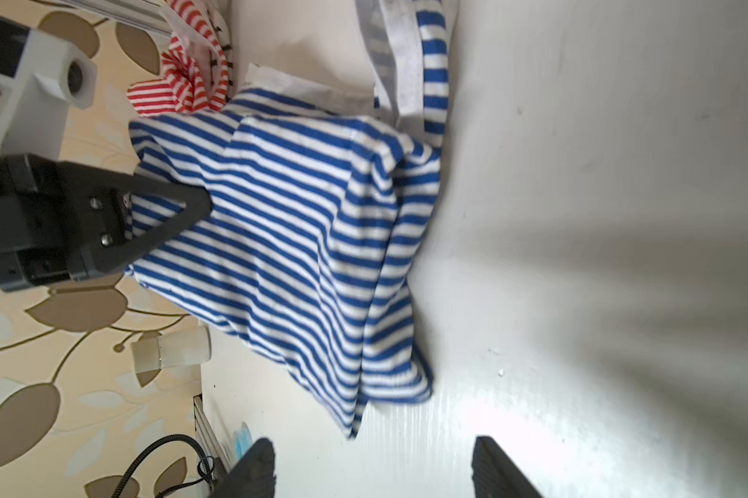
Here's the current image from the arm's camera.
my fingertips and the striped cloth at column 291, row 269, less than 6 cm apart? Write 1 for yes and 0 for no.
0
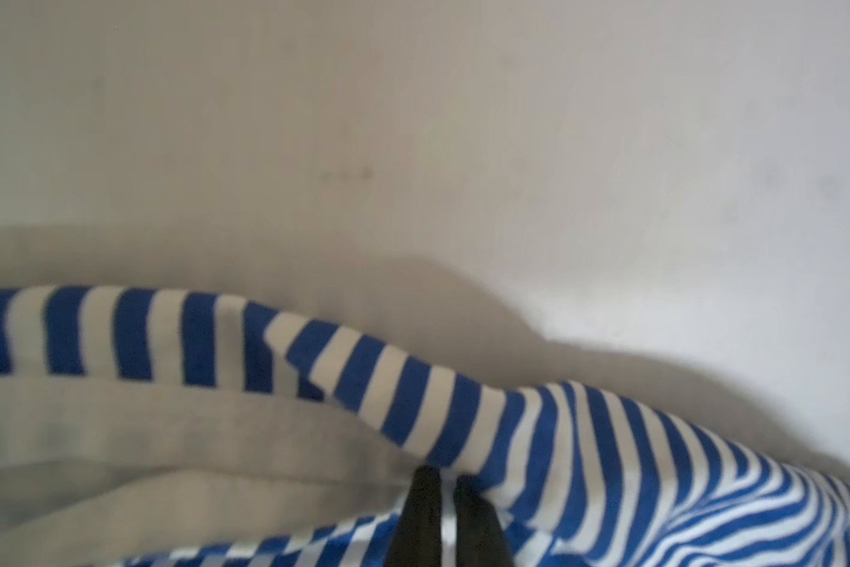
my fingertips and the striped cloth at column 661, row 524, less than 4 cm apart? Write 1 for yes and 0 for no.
0
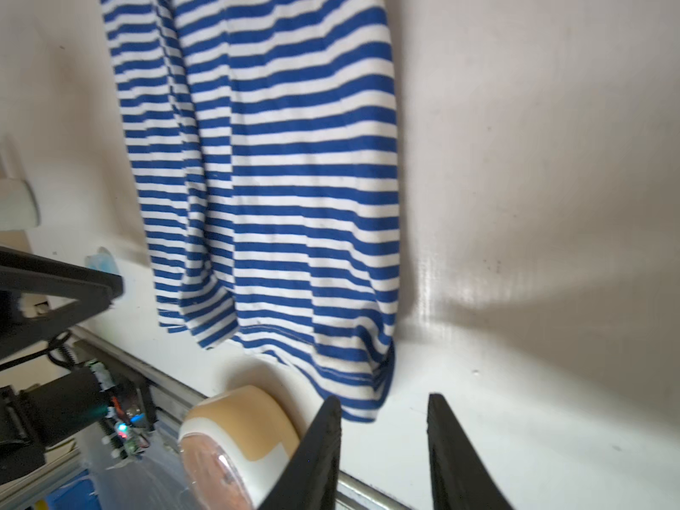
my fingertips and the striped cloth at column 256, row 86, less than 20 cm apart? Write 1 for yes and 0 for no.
1
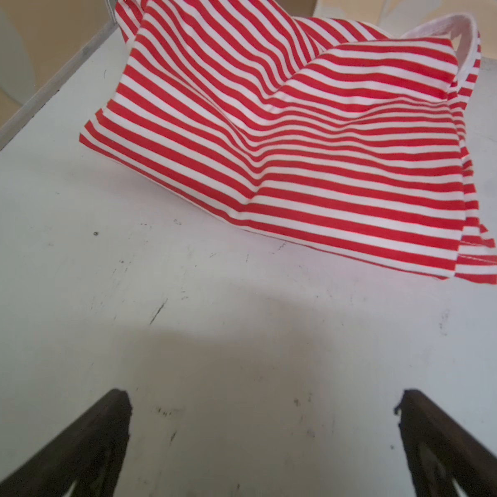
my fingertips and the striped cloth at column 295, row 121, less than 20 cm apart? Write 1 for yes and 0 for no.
1
